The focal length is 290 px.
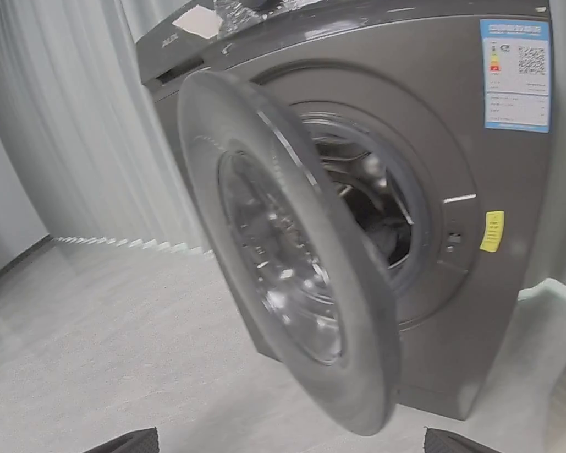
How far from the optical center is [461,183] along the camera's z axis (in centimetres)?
30.6

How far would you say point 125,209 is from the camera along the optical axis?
1.806 m

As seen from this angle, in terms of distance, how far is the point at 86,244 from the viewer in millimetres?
2490

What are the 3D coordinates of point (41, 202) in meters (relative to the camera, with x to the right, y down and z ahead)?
(-2.750, -0.403, 2.735)

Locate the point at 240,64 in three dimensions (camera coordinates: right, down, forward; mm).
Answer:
(-57, -224, 377)

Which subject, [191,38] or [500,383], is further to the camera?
[500,383]

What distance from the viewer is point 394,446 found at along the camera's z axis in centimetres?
47.2

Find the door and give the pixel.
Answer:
(285, 250)

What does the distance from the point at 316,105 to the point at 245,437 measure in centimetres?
70.7

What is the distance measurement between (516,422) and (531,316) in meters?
0.379

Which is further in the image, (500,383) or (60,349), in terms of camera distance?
(60,349)

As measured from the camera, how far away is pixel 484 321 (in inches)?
13.81

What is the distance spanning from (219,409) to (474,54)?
2.836 feet

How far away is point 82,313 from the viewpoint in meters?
1.323

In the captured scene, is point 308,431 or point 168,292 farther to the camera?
point 168,292

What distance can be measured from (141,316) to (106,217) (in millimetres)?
1212

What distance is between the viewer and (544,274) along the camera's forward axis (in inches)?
28.65

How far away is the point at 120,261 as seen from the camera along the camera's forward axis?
182.2 centimetres
